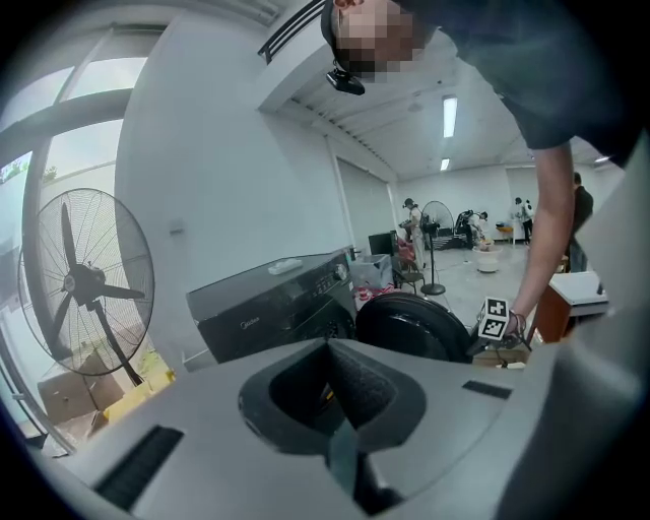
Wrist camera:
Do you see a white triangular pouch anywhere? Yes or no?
No.
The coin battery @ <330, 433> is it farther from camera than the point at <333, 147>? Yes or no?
No coin battery in this image.
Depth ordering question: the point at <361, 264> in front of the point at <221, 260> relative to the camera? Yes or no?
No.
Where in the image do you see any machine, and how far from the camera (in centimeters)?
<274, 305>, 40 cm
